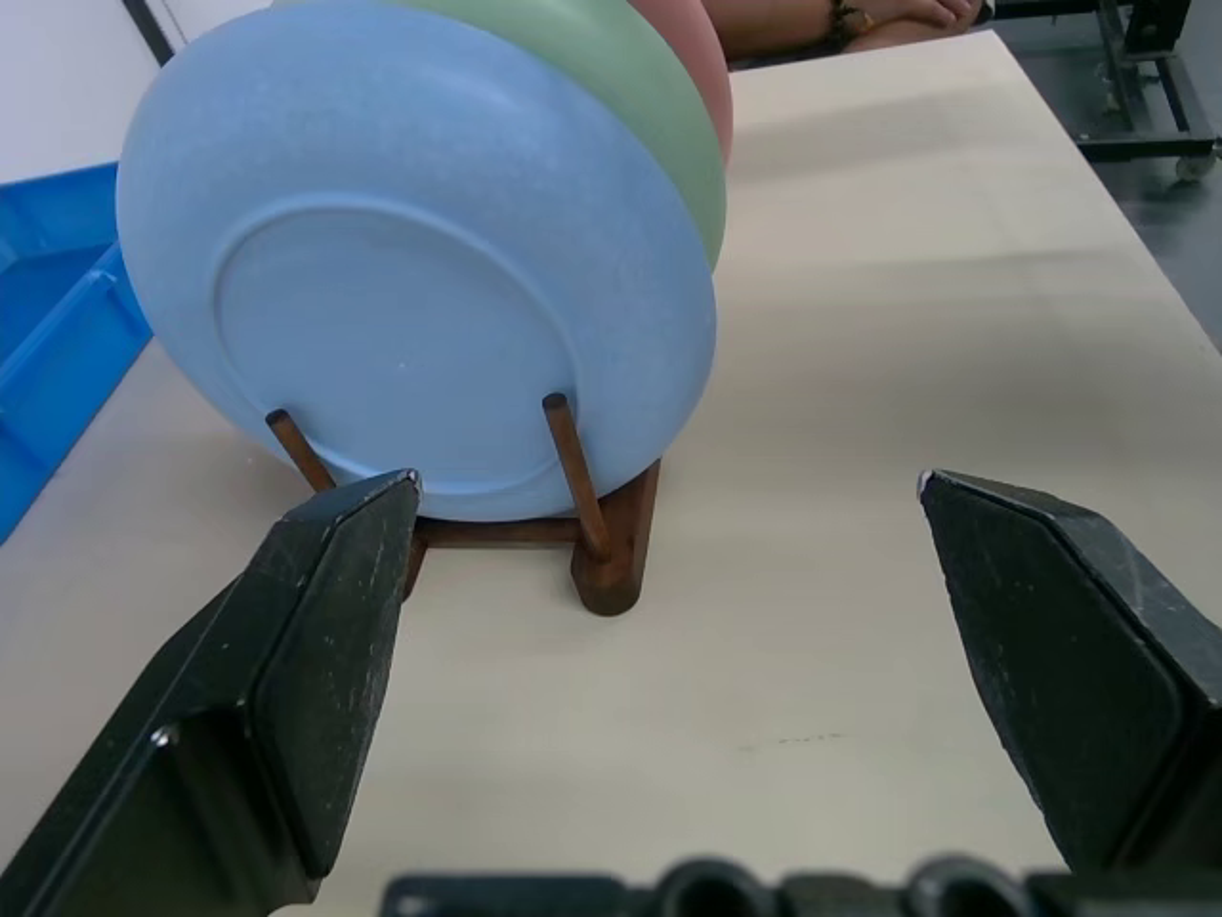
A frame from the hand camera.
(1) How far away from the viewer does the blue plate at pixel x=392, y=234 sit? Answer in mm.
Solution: 184
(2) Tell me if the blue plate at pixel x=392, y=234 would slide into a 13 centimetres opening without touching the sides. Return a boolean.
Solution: false
